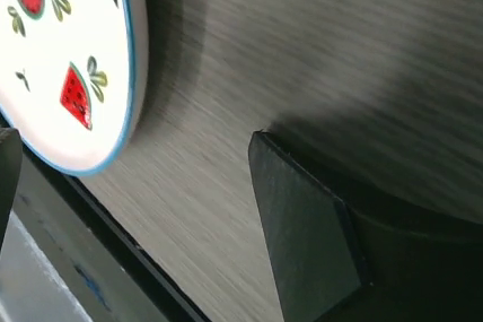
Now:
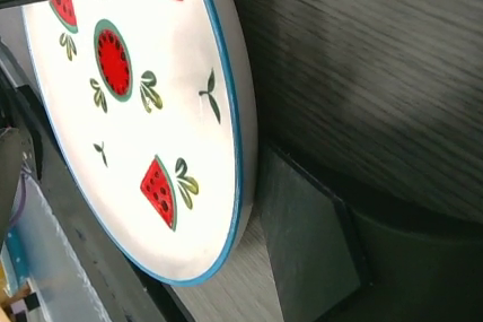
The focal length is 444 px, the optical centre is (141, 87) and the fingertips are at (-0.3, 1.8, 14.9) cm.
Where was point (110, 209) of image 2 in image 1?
[36, 133]
